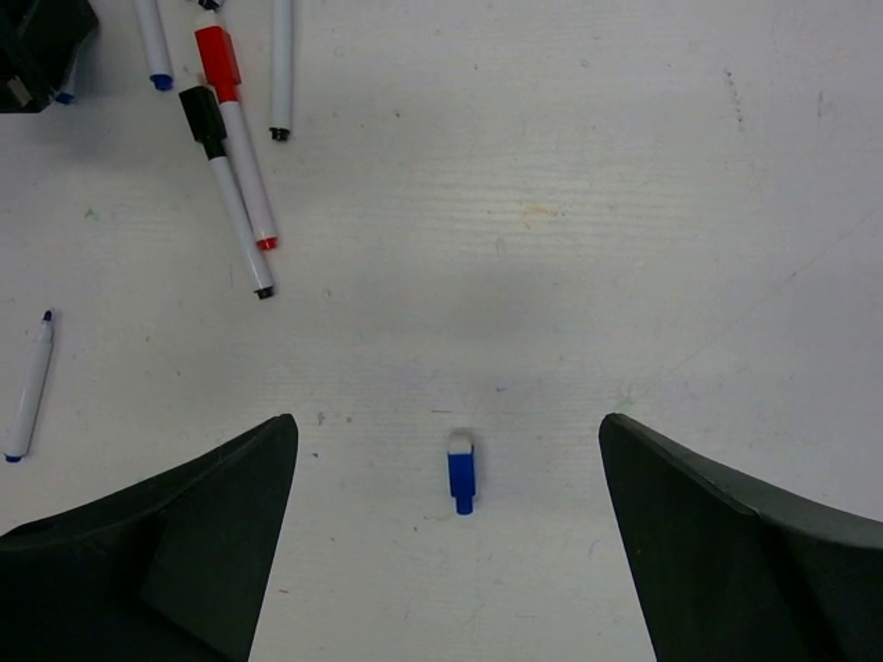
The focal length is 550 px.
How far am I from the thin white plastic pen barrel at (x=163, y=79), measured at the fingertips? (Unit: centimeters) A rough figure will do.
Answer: 23 centimetres.
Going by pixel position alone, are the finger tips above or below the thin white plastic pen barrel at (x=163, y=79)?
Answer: Below.
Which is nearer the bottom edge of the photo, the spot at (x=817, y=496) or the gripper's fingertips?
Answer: The spot at (x=817, y=496).
